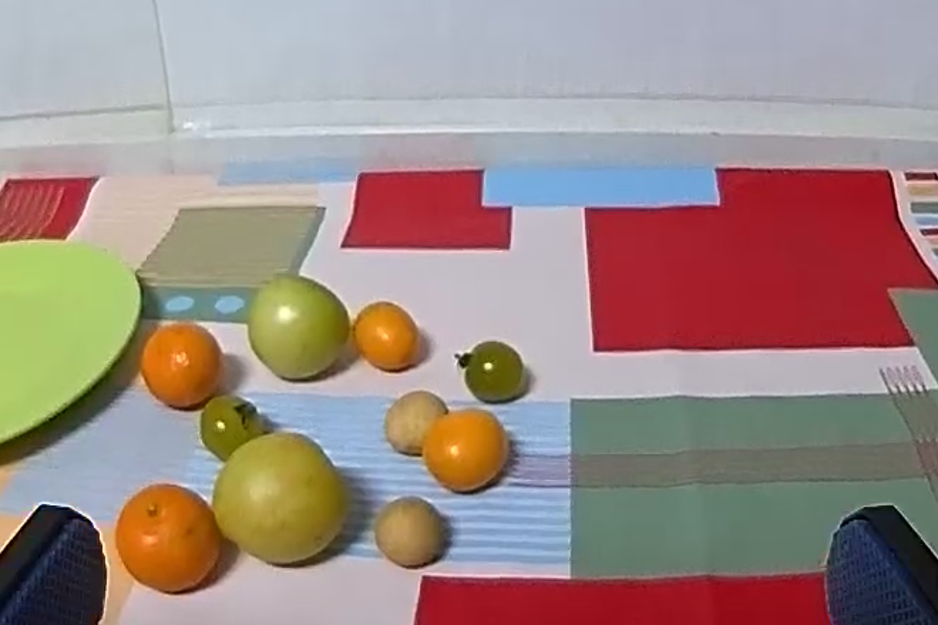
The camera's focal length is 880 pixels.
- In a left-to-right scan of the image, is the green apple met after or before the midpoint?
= before
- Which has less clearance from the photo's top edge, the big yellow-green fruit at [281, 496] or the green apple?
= the green apple
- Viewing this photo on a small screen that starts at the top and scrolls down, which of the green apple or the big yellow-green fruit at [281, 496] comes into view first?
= the green apple
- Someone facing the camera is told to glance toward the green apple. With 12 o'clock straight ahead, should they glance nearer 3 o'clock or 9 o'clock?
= 3 o'clock
